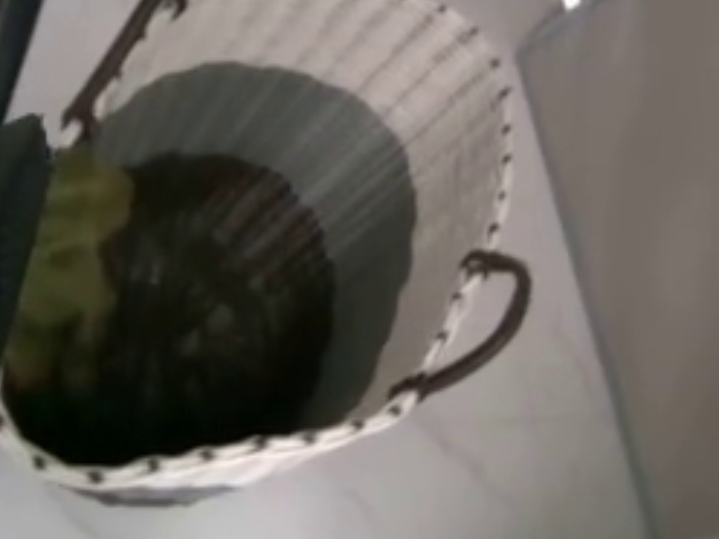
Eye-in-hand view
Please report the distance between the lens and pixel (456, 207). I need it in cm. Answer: I'd say 82.2 cm.
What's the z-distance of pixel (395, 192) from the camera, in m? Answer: About 0.930 m.
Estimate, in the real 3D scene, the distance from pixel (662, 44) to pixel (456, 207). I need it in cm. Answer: About 65.1 cm.
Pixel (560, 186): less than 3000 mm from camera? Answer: yes
